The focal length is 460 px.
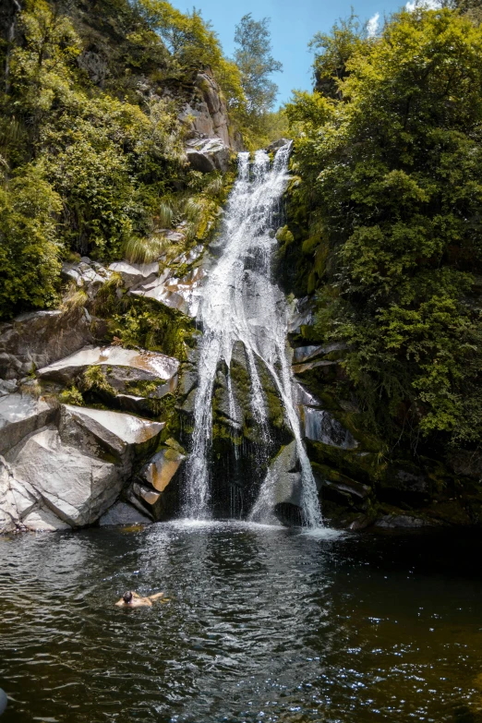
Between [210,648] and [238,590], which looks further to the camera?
[238,590]

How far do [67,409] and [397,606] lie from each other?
7.90 metres

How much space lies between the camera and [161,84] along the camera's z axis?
818 inches

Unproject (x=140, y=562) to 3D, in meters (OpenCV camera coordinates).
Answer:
(-1.66, 3.34, 7.58)

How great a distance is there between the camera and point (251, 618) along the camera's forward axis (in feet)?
19.0

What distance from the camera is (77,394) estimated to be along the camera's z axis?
11.1 meters

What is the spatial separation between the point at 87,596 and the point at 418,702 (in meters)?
4.29

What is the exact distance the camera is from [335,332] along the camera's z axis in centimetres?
1124

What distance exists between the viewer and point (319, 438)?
11.1 metres

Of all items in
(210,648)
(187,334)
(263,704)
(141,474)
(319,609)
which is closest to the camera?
(263,704)

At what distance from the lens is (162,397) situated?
11477 millimetres

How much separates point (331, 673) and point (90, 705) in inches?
90.5

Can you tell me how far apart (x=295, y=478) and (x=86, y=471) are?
4700mm

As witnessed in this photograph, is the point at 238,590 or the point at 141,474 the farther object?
the point at 141,474

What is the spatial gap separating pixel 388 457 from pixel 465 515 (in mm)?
2269

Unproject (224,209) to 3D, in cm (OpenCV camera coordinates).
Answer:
(-65, -615, 1845)

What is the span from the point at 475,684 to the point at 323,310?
28.8ft

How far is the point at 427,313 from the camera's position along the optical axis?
1076 cm

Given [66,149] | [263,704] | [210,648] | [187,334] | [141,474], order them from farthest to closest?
[66,149] → [187,334] → [141,474] → [210,648] → [263,704]

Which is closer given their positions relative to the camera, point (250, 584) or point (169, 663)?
point (169, 663)

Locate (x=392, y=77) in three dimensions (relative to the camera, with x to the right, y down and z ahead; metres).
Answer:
(3.91, -7.32, 11.77)

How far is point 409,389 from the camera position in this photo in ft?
36.2

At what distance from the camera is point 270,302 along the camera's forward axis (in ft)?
49.0
